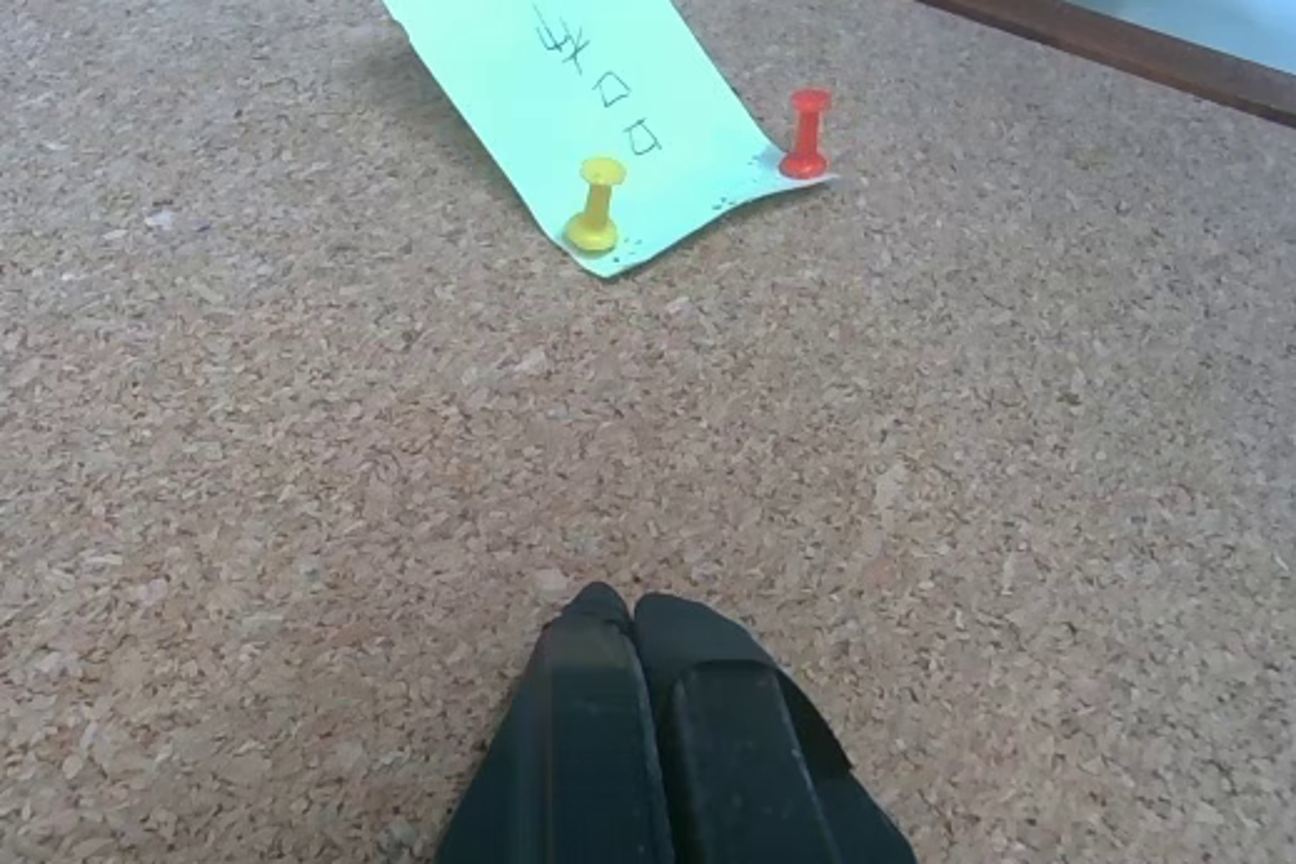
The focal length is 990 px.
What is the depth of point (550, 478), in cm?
12.0
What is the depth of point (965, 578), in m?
0.116
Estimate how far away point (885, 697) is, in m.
0.105
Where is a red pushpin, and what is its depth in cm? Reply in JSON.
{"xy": [805, 163], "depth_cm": 16.4}
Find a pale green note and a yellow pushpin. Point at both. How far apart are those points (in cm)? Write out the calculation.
Pale green note: at (555, 41), depth ≈ 16.1 cm
Yellow pushpin: at (593, 233), depth ≈ 14.5 cm
Gap in the image plane ≈ 3.8 cm
Depth gap = 16.1 − 14.5 = 1.6 cm
Total distance = √(gap in the image plane² + depth gap²) = √(3.8² + 1.6²) = 4.1 cm
